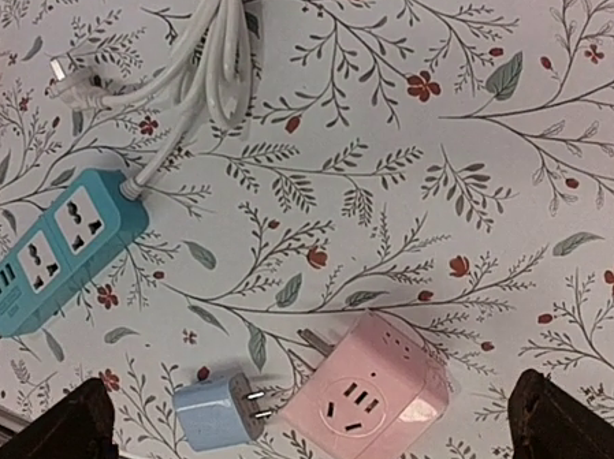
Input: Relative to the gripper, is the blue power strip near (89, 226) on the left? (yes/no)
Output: yes
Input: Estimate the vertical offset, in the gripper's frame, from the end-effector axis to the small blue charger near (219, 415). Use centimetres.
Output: Go 14.5 centimetres down.
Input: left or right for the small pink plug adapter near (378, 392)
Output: Going by the photo, right.
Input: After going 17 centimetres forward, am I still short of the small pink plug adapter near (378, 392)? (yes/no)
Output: no
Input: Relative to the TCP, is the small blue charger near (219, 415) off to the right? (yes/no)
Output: no
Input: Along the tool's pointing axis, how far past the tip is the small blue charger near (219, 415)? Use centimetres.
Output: 9.7 centimetres more.
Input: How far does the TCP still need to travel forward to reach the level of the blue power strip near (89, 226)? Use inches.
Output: Close to 6.7 inches.
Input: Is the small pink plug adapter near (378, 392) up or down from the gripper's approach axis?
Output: Go down.
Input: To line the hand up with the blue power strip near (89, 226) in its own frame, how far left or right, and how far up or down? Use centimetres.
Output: It's 13.7 centimetres left and 6.0 centimetres down.
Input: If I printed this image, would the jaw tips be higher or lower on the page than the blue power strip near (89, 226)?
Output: In the image, the jaw tips appear lower than the blue power strip near (89, 226).
